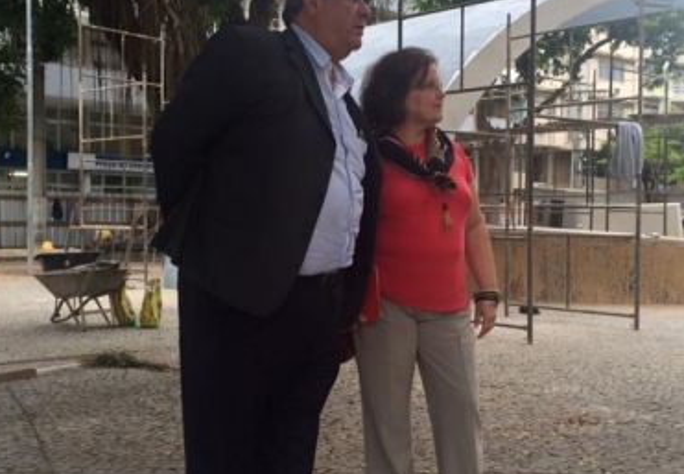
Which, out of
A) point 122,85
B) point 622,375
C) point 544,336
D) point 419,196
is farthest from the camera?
point 122,85

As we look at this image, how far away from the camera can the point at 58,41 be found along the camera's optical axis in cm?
2252

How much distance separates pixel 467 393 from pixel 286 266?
3.11ft

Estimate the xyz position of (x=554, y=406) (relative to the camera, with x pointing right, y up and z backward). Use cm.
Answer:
(127, -101, -564)

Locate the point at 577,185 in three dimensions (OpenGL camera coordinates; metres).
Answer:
(7.88, 1.72, -31.41)

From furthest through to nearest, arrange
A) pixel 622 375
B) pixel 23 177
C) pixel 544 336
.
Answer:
1. pixel 23 177
2. pixel 544 336
3. pixel 622 375

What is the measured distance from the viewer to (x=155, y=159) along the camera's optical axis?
8.77 ft

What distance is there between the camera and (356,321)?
9.91 ft

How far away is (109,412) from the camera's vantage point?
213 inches

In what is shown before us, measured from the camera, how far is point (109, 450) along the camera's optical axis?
456 cm

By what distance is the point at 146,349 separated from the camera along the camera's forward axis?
26.4 feet

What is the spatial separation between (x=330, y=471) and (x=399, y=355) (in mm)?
1294

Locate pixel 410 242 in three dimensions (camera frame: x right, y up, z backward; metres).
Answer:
(0.23, -0.02, -3.15)

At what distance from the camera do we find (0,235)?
26.7m

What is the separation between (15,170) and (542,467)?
95.3ft

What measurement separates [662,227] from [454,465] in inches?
511

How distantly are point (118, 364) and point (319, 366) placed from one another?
4455 millimetres

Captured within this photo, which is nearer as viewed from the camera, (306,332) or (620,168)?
(306,332)

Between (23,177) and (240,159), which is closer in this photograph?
(240,159)

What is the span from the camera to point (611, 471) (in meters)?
4.24

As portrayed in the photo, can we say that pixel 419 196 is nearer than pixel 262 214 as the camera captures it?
No

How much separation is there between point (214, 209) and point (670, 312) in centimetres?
976

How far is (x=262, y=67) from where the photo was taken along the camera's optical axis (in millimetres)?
2619
